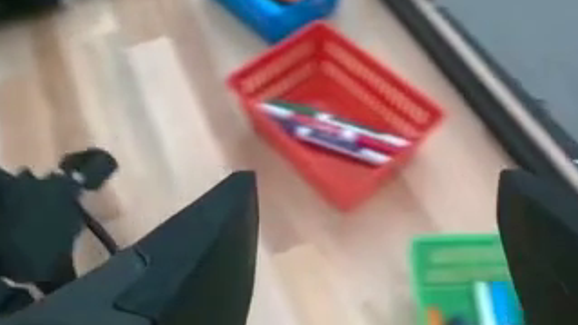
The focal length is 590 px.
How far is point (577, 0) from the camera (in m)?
1.95
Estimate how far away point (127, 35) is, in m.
0.61
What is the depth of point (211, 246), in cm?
7.6
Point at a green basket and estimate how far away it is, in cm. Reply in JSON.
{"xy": [457, 260], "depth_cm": 41.8}
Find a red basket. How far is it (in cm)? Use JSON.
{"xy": [316, 73], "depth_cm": 56.6}
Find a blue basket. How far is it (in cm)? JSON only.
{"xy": [276, 19], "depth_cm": 56.4}
